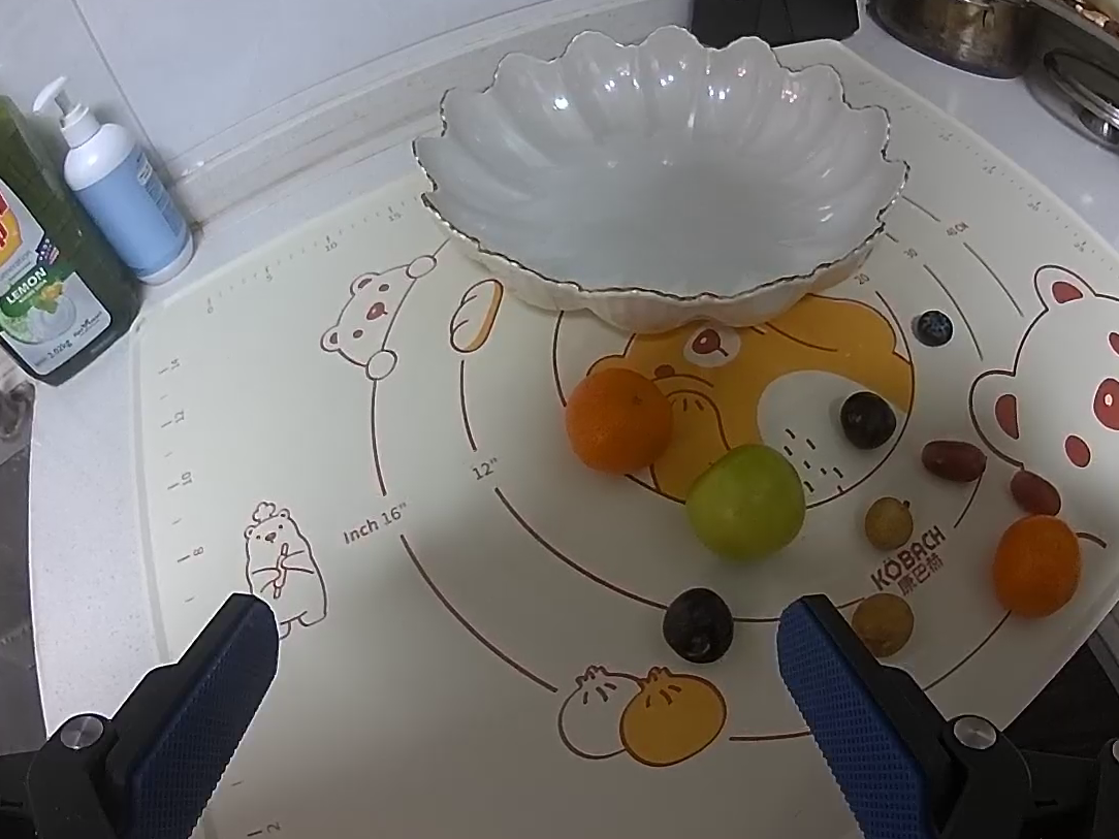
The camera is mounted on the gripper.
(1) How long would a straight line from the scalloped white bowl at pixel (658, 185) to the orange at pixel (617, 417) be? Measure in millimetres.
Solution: Approximately 202 millimetres.
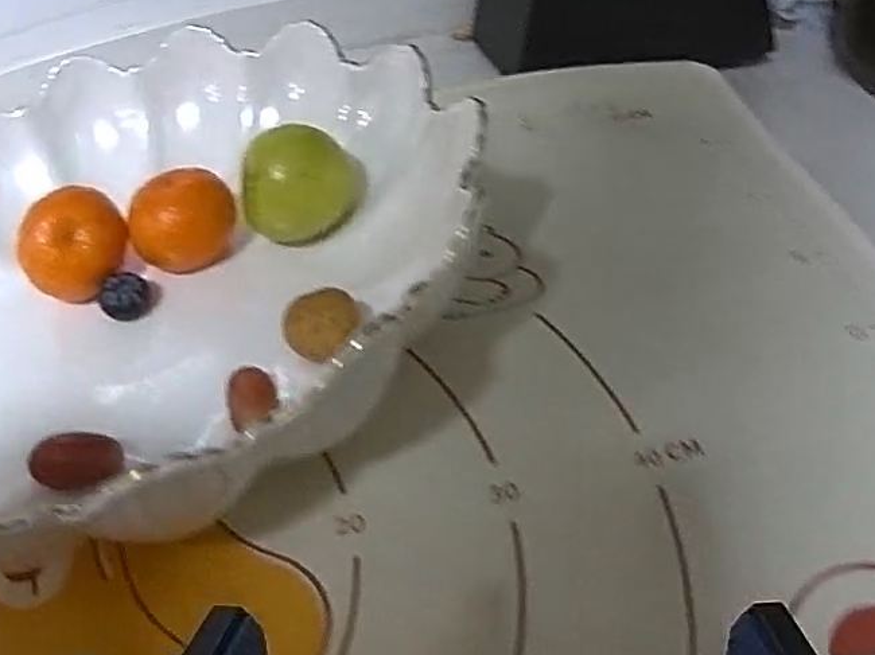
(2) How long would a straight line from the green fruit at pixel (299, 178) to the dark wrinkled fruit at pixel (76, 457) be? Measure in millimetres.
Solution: Approximately 136 millimetres.
